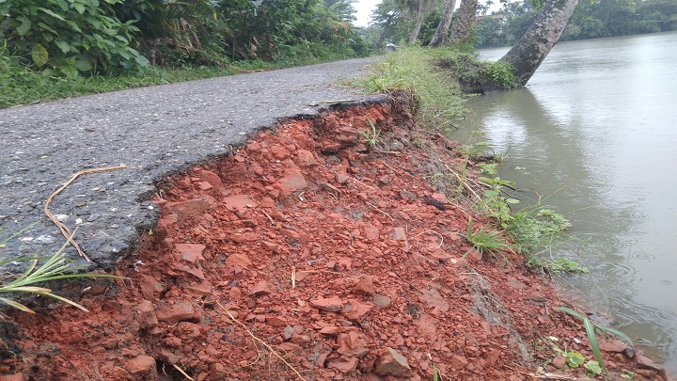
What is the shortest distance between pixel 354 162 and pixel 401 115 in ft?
3.20

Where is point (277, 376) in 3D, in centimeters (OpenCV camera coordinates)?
(-15, 46, 129)

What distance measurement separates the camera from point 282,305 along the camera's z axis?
148 centimetres

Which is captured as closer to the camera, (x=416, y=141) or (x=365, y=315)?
(x=365, y=315)

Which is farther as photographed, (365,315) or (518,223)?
(518,223)

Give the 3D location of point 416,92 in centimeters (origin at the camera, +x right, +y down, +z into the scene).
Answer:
(58, -73, 394)

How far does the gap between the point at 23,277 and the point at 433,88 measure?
15.0 feet

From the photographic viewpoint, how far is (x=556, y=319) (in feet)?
6.68

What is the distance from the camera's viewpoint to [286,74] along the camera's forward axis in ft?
19.9

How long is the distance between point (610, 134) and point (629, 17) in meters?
26.9

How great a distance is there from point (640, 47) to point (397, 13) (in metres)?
20.8

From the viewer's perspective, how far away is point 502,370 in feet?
5.38

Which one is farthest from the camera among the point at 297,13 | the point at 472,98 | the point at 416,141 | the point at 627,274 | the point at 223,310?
the point at 297,13

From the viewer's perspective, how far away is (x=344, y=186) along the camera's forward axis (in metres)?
2.35

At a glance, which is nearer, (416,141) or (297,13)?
(416,141)

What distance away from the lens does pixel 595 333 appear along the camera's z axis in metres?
2.00

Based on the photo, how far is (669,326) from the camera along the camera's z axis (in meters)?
1.99

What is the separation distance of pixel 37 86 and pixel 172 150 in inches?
112

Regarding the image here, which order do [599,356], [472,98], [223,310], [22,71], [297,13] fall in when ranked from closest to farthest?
1. [223,310]
2. [599,356]
3. [22,71]
4. [472,98]
5. [297,13]

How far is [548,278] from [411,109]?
5.74ft

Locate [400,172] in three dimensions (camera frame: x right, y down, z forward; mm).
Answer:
(325, -94, 2777)

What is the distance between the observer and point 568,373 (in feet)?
5.67

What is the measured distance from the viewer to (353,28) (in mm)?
16531
